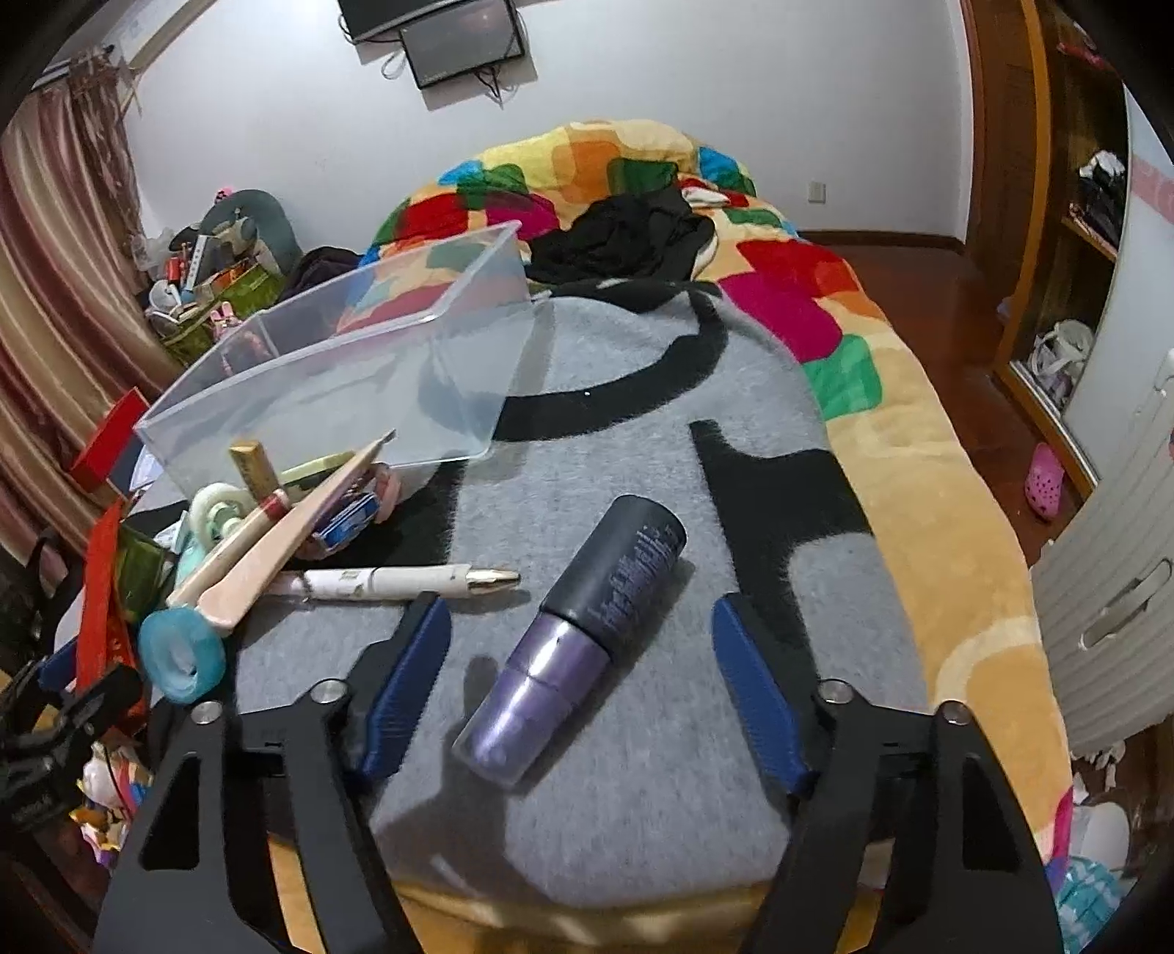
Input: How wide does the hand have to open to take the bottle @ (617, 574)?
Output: 2.1 cm
